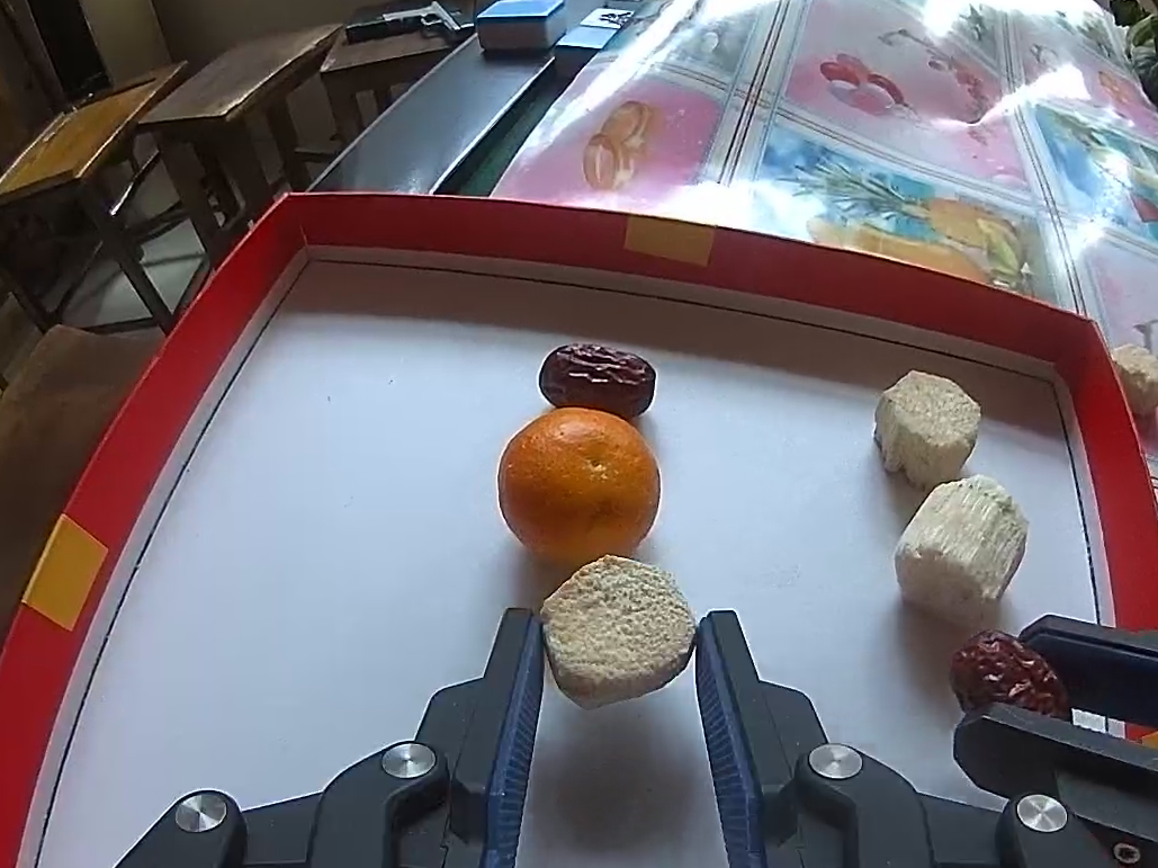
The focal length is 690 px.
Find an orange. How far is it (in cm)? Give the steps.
Position in the image: (577, 477)
Opposite edges: (499, 486), (658, 486)
Size in the image = 658 − 499 = 159 px
True size ≈ 3.2 cm
Distance = focal length × true size / size in the image = 690 × 3.2 / 159 = 13.9 cm
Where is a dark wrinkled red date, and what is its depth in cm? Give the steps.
Position in the image: (583, 376)
Opposite edges: (540, 369), (654, 388)
Size in the image = √((654 − 540)² + (388 − 369)²) = 116 px
True size ≈ 2.8 cm
Distance = focal length × true size / size in the image = 690 × 2.8 / 116 = 16.7 cm
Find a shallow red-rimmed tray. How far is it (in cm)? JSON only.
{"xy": [277, 553], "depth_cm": 15.6}
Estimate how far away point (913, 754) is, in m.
0.13
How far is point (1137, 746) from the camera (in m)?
0.08
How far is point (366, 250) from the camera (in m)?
0.21
